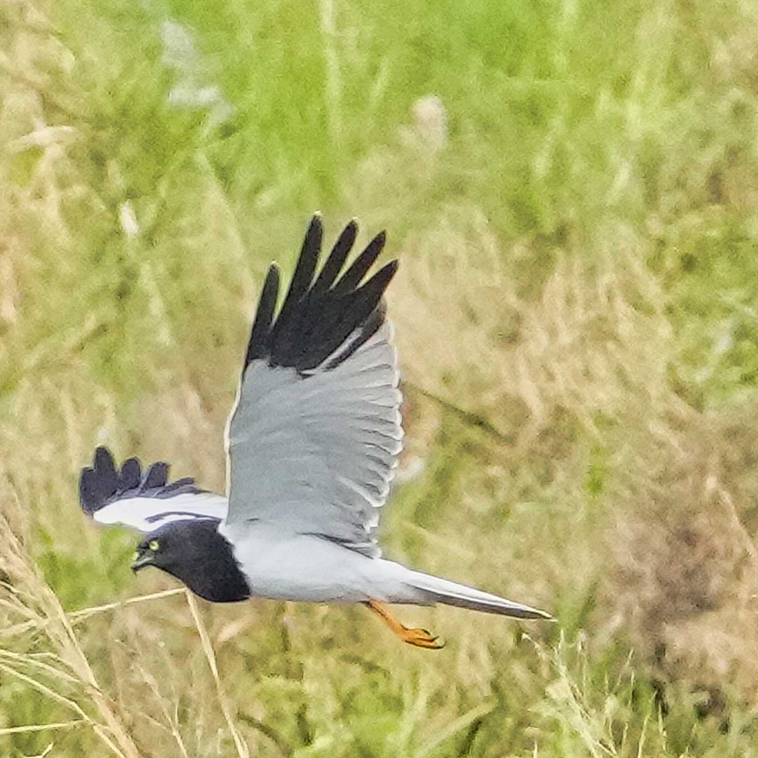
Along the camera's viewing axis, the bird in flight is 237 centimeters out.
